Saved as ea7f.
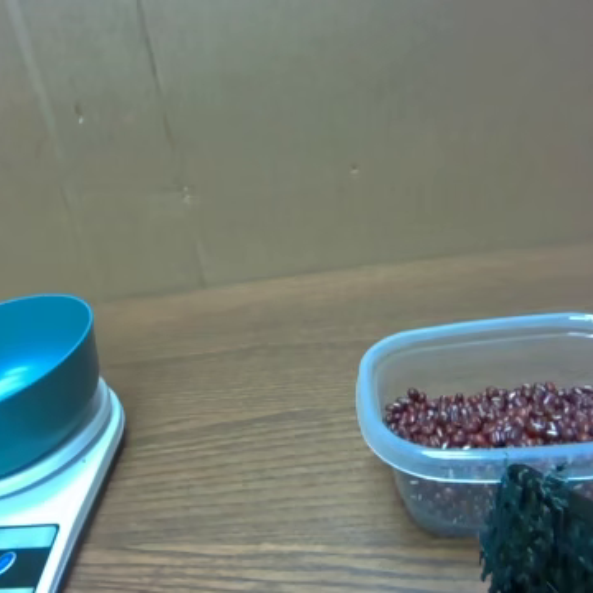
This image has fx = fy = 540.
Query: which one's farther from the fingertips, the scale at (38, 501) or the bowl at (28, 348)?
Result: bowl
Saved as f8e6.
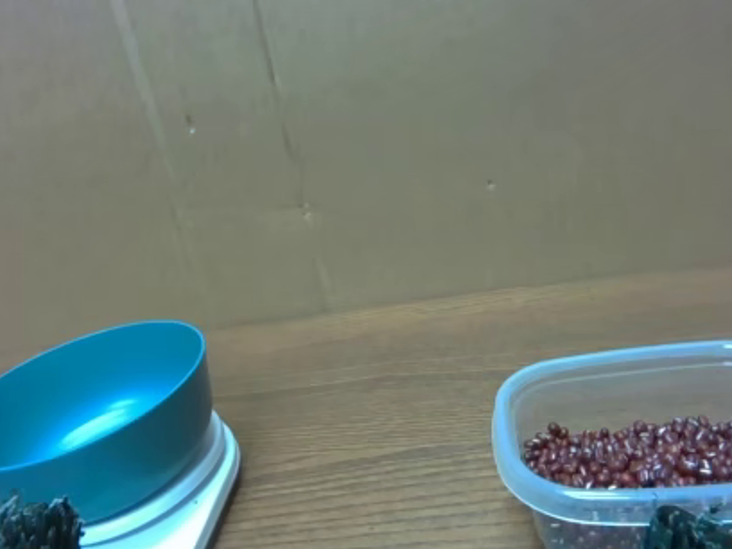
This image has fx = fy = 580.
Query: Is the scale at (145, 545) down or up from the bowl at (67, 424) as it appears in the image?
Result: down
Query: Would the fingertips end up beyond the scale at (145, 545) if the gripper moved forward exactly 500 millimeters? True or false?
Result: True.
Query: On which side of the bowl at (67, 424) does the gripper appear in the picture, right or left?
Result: right
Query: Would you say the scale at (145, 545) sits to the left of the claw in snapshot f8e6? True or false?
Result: True.
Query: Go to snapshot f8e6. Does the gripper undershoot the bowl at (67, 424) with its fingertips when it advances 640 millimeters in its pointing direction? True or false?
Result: False.
